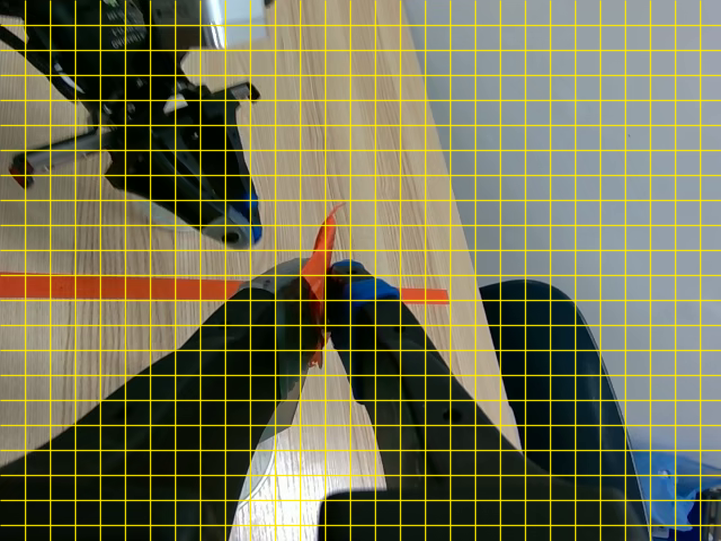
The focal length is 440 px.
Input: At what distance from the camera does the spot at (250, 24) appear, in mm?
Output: 207mm.
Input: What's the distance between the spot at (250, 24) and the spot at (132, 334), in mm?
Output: 267mm.
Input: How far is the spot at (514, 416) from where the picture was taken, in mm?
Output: 590mm.
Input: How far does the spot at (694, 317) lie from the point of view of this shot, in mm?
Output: 1167mm.
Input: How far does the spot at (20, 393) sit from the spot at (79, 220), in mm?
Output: 144mm.
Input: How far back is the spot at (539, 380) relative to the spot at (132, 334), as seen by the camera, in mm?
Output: 224mm.
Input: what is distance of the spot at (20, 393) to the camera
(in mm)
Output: 307mm.
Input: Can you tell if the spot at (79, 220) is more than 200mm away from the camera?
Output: Yes.
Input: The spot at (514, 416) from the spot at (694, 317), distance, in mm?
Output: 895mm.
